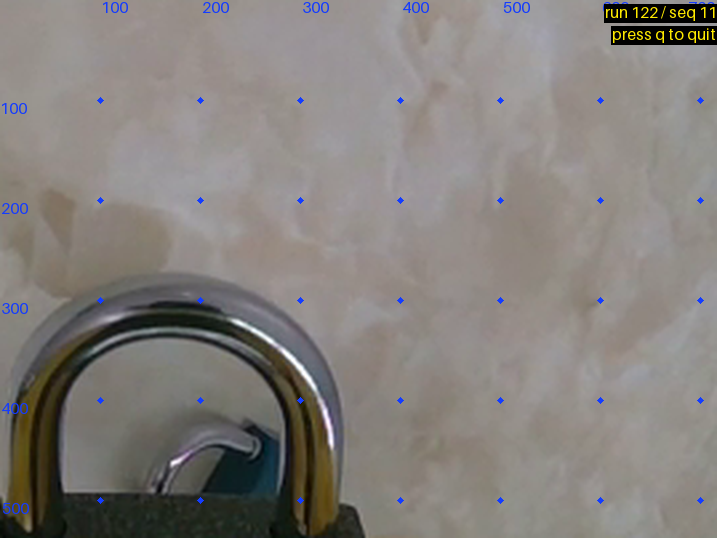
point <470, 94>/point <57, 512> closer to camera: point <57, 512>
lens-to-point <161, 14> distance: 9 in
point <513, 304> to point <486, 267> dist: 1 in
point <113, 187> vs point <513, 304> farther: point <513, 304>
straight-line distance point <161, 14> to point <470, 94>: 4 in
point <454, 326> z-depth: 13 in
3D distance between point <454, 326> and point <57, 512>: 10 in
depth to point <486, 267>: 13 in
